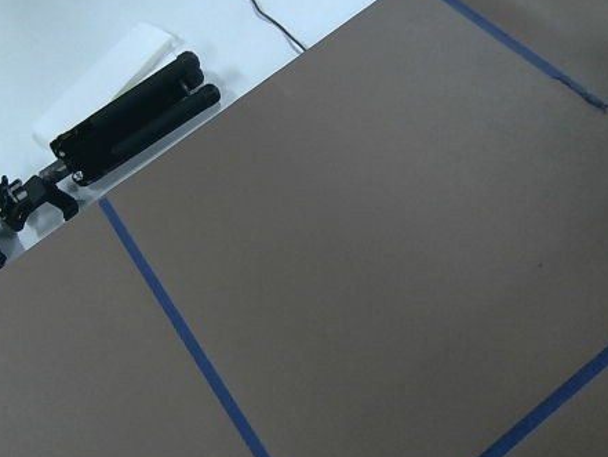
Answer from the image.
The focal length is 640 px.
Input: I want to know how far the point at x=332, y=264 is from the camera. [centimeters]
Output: 54.2 centimeters
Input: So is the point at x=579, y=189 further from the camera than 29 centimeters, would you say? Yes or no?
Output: yes
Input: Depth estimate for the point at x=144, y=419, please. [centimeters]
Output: 51.8 centimeters
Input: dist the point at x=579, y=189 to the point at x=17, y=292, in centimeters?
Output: 50.6 centimeters
